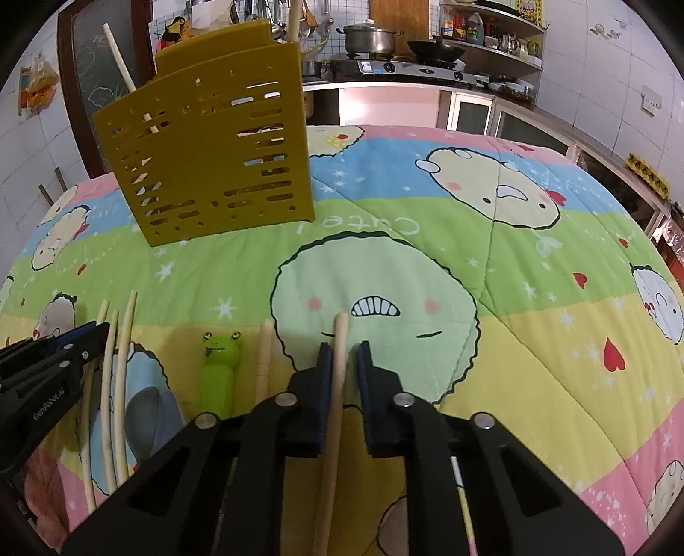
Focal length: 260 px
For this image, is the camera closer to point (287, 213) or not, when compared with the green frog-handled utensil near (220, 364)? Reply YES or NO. NO
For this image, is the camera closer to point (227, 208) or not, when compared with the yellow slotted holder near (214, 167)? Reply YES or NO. NO
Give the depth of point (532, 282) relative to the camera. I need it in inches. 5.5 inches
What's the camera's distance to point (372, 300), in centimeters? 14.0 centimeters
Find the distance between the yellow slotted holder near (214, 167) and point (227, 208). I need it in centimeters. 3.4 centimeters
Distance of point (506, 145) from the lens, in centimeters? 29.4 centimeters
